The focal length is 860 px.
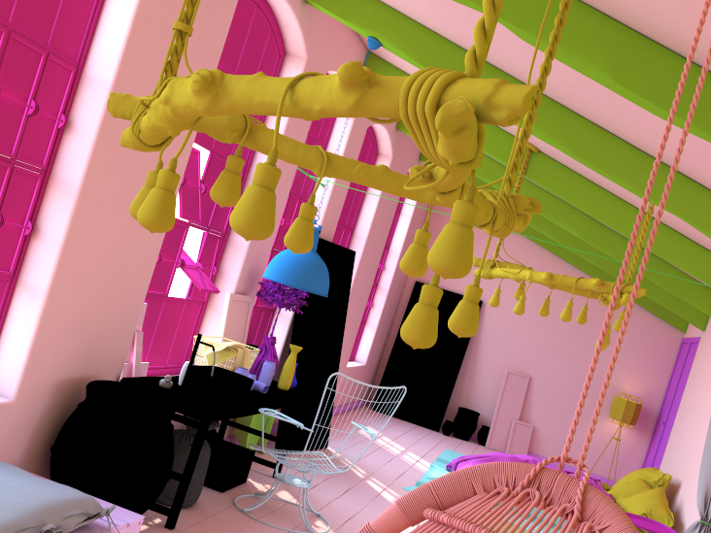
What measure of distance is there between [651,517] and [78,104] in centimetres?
715

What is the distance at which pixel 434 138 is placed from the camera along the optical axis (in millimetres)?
1752

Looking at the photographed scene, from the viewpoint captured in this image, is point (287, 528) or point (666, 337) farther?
point (666, 337)

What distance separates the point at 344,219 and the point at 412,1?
4.63 meters

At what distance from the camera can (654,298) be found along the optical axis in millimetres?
11528

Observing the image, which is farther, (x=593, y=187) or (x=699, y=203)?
(x=593, y=187)

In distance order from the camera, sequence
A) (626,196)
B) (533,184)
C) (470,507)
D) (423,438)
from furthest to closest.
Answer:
(423,438), (533,184), (626,196), (470,507)

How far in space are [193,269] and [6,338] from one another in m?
2.15

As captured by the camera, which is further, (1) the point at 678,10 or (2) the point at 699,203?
(2) the point at 699,203

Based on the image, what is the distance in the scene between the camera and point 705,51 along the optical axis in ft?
12.9

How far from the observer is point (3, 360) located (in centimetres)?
475

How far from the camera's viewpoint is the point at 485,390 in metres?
13.8

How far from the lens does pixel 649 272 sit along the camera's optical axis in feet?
32.3

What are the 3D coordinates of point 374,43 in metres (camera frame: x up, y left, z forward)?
(1.70, -0.15, 6.64)

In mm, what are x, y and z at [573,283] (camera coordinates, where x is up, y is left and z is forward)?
(-147, -1842, 7184)

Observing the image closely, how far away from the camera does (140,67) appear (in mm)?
4941

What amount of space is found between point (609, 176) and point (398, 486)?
13.6 feet

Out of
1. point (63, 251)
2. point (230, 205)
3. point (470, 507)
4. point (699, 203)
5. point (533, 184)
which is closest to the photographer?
point (470, 507)

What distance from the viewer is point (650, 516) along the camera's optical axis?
891 centimetres

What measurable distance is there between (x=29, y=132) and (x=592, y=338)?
10590 millimetres

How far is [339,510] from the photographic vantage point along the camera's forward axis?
7.17m

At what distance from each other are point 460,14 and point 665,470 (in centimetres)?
760

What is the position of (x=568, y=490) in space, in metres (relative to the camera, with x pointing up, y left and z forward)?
(-0.47, -0.44, 1.75)
